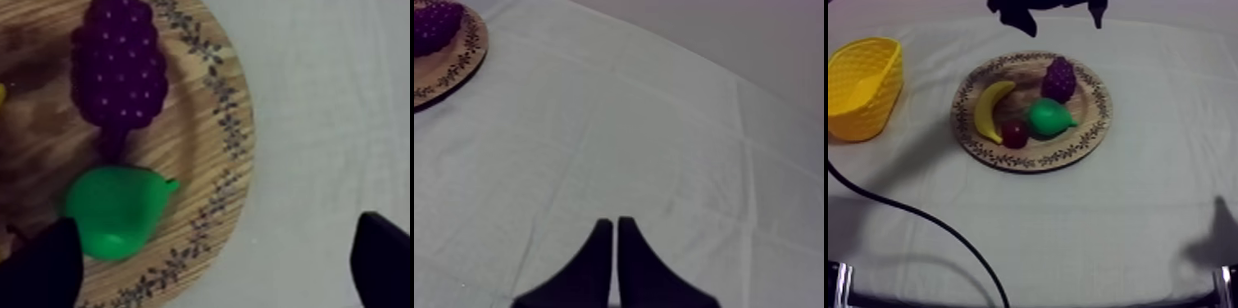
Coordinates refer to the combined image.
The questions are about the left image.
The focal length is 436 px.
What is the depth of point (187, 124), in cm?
36.6
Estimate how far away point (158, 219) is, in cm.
36.0
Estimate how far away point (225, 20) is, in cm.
38.4
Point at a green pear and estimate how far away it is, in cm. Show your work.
Position in the image: (115, 210)
Edge pixels: (70, 186), (155, 230)
Span in the image = √((155 - 70)² + (230 - 186)²) = 96 px
True span ≈ 7.2 cm
Distance from the camera = focal length × true span / span in the image = 436 × 7.2 / 96 = 32.7 cm
